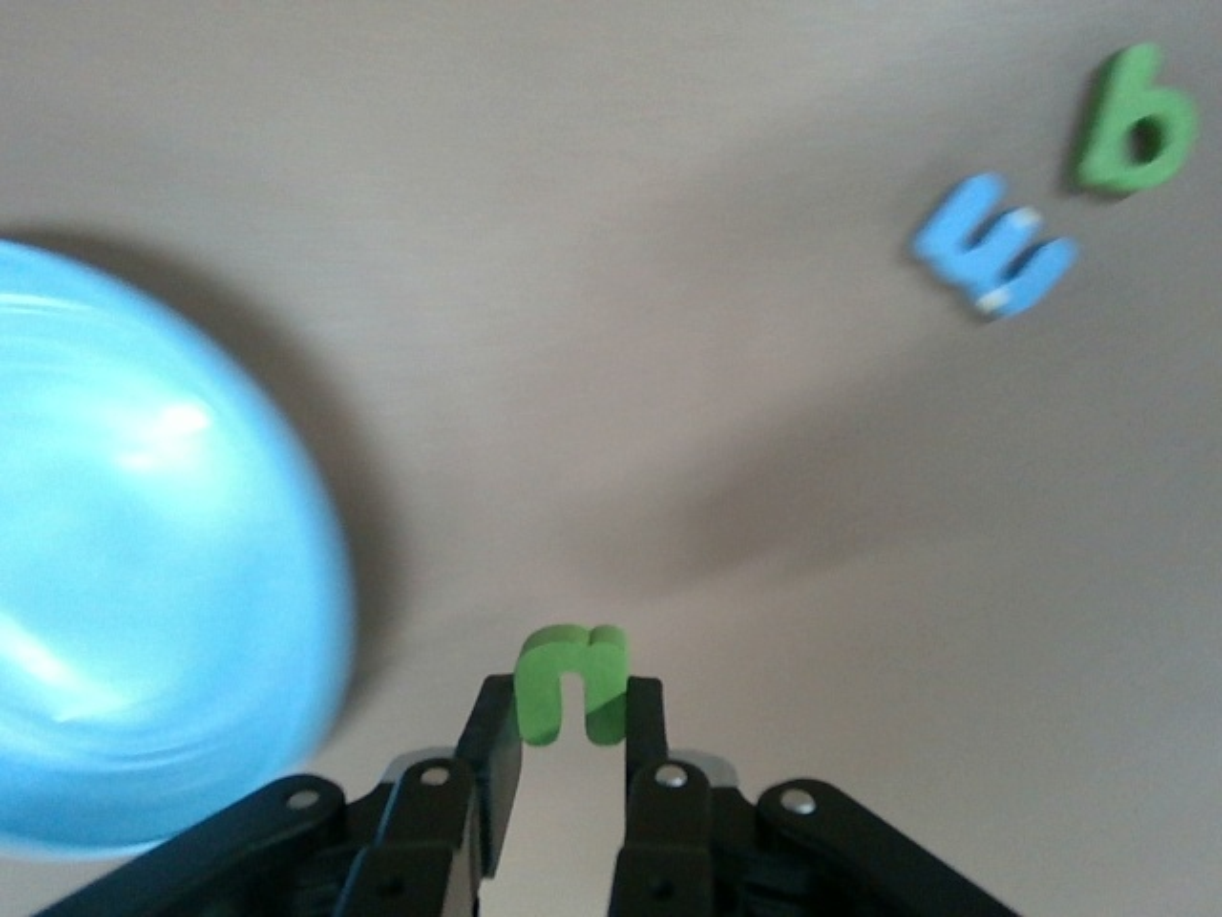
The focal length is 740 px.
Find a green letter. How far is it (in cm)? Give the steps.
Pixel: (566, 648)
Edge pixels: (514, 684), (627, 684)
Apparent size = 627 - 514 = 113 px
True size ≈ 2.3 cm
Depth = focal length * true size / apparent size = 740 * 2.3 / 113 = 15.1 cm
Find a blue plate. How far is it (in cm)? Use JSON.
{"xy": [176, 583], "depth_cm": 23.5}
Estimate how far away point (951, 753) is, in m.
0.250
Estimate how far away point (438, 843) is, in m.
0.095
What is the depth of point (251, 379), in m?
0.221
